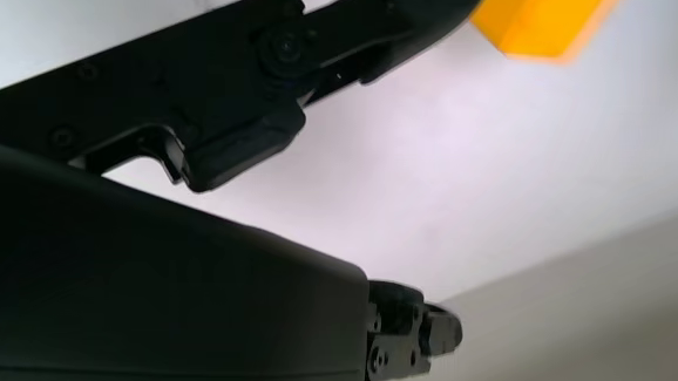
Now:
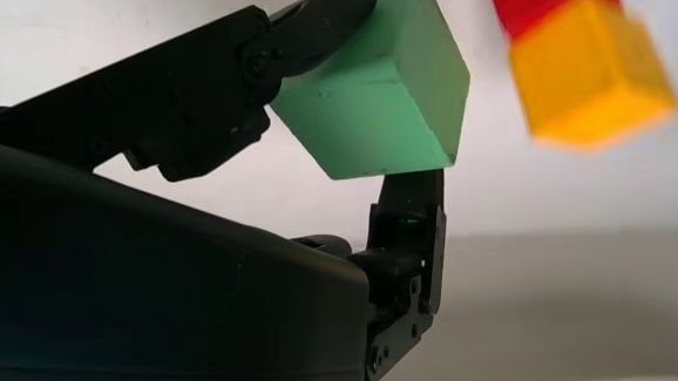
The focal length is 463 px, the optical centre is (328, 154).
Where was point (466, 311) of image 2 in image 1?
[543, 366]
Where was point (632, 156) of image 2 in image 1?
[628, 121]
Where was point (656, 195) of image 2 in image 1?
[673, 163]
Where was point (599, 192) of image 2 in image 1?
[617, 176]
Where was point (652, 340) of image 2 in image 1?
out of view
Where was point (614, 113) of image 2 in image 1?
out of view
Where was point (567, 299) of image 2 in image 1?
[643, 319]
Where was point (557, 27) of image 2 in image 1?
out of view
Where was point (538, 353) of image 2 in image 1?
out of view
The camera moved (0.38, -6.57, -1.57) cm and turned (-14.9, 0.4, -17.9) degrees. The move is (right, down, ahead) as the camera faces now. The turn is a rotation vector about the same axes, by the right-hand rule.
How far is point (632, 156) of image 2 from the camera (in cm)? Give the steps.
In image 1: (628, 121)
Lens distortion: small
With the camera's turn undone = (628, 121) rotated by (14.9, -0.4, 17.9) degrees = (646, 96)
Disparity in y = 96 − 156 = -60 px
Pixels from centre = 96 − 154 = -58 px
Depth = (focal length × move down − pixels from centre × move ahead) ÷ disparity = (463 × (-6.57) − (-58) × (-1.57)) ÷ (-60) = (-3041.91 − 91.06) ÷ (-60) = -3132.97 ÷ (-60) = 52.2 cm
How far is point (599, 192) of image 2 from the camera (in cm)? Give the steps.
In image 1: (617, 176)
Lens distortion: small
With the camera's turn undone = (617, 176) rotated by (14.9, -0.4, 17.9) degrees = (610, 144)
Disparity in y = 144 − 192 = -48 px
Pixels from centre = 144 − 154 = -10 px
Depth = (focal length × move down − pixels from centre × move ahead) ÷ disparity = (463 × (-6.57) − (-10) × (-1.57)) ÷ (-48) = (-3041.91 − 15.7) ÷ (-48) = -3057.61 ÷ (-48) = 63.7 cm
